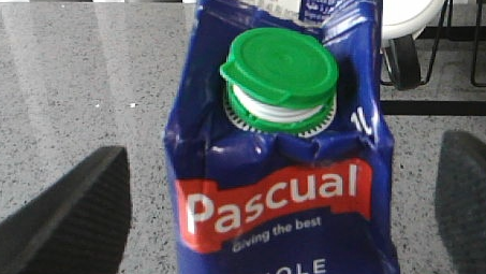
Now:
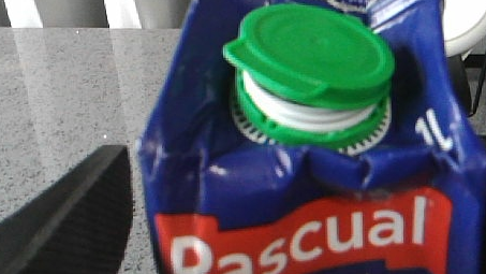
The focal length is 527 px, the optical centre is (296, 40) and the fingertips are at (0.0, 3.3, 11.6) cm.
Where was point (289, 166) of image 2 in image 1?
[265, 146]
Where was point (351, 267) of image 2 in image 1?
[307, 211]
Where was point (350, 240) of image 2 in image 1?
[306, 193]
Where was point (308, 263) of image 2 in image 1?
[278, 210]
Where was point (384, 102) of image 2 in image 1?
[331, 99]
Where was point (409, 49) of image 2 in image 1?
[350, 60]
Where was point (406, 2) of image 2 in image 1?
[350, 24]
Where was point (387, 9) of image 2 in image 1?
[337, 27]
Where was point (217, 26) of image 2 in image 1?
[212, 43]
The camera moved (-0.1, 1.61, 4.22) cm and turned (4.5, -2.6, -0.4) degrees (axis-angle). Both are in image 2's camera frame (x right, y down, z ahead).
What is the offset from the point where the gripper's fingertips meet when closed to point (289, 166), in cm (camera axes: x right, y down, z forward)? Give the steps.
In image 1: (265, 146)
Lens distortion: small
Without the rotation = (265, 146) rotated by (-4.5, 2.6, 0.4) degrees = (288, 189)
Parallax in y = 189 - 166 = 23 px
Pixels from centre = 189 - 40 = 149 px
Depth = (focal length * move down - pixels from centre * move ahead) / parallax = (527 * 1.61 - 149 * 4.22) / 23 = (848.47 - 628.78) / 23 = 219.69 / 23 = 9.6 cm
Right of the camera = (x - centre x) * depth / focal length = (289 - 296) * 9.6 / 527 = -0.1 cm
Down from the camera = (y - centre y) * depth / focal length = (166 - 40) * 9.6 / 527 = 2.3 cm
From the fingertips = (right, down, depth) - fingertips = (-0.1, 2.3, 9.6) - (0.0, 3.3, 11.6) = (-0.1, -1.0, -2.0) cm
Would closing now pinch that exact spot? maybe
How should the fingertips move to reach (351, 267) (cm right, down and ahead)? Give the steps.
In image 1: (307, 211)
Lens distortion: small
Without the rotation = (307, 211) rotated by (-4.5, 2.6, 0.4) degrees = (330, 259)
Parallax in x = 330 - 351 = -21 px
Pixels from centre = 330 - 296 = 34 px
Depth = (focal length * move right - pixels from centre * move ahead) / parallax = (527 * (-0.1) - 34 * 4.22) / (-21) = (-52.7 - 143.48) / (-21) = -196.18 / (-21) = 9.3 cm
Right of the camera = (x - centre x) * depth / focal length = (351 - 296) * 9.3 / 527 = 1.0 cm
Down from the camera = (y - centre y) * depth / focal length = (267 - 40) * 9.3 / 527 = 4.0 cm
From the fingertips = (right, down, depth) - fingertips = (1.0, 4.0, 9.3) - (0.0, 3.3, 11.6) = (1.0, 0.7, -2.3) cm
Would closing now pinch that exact spot? yes
